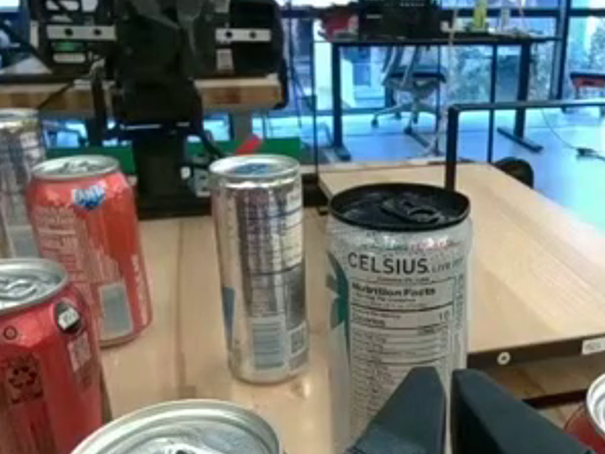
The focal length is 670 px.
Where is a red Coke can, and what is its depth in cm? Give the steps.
Pixel: (80, 190)
Opposite edges: (74, 158), (104, 345)
Apparent size = sqrt((104 - 74)^2 + (345 - 158)^2) = 189 px
Actual size ≈ 12.4 cm
Distance from the camera = focal length * actual size / apparent size = 670 * 12.4 / 189 = 44.0 cm
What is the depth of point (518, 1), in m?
4.100
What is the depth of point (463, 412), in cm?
9.1
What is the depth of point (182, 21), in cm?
52.0
